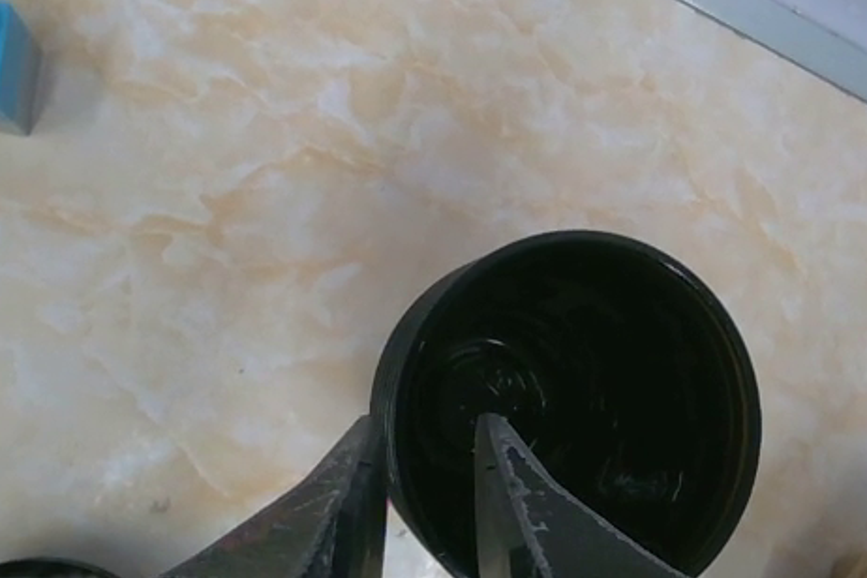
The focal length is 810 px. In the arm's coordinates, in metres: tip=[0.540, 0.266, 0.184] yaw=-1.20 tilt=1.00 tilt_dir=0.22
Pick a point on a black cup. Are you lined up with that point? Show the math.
Black cup: pixel (637, 387)
Where the gripper would land if lowered vertically: (338, 417)
Gap right in the picture ≈ 0.071 m
Gap up in the picture ≈ 0.010 m
Picture right, in the arm's axes = (cos(yaw), sin(yaw)) = (cos(-1.20), sin(-1.20)) = (0.362, -0.932)
Picture up, in the arm's axes = (-sin(yaw), cos(yaw)) = (0.932, 0.362)
Move = gap right × picture right + gap up × picture up = 0.071 × (0.362, -0.932) + 0.010 × (0.932, 0.362) = (0.035, -0.063) m
New position = tip + move = (0.540, 0.266) + (0.035, -0.063) = (0.575, 0.203) m
Length of the move = √(0.035² + (-0.063)²) = 0.072 m
Lined up (within 0.02 m)? 0.072 ≥ 0.02, so no
